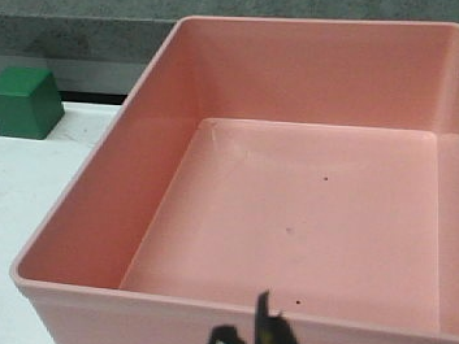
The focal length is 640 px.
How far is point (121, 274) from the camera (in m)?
0.459
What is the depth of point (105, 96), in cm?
65.8
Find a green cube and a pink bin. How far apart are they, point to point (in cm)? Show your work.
Green cube: pixel (24, 101), depth ≈ 58.7 cm
Pink bin: pixel (289, 157), depth ≈ 56.0 cm
Offset in the image plane ≈ 24.6 cm
Depth offset = 58.7 − 56.0 = 2.7 cm
Distance = √(offset in the image plane² + depth offset²) = √(24.6² + 2.7²) = 24.7 cm
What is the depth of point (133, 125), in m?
0.462
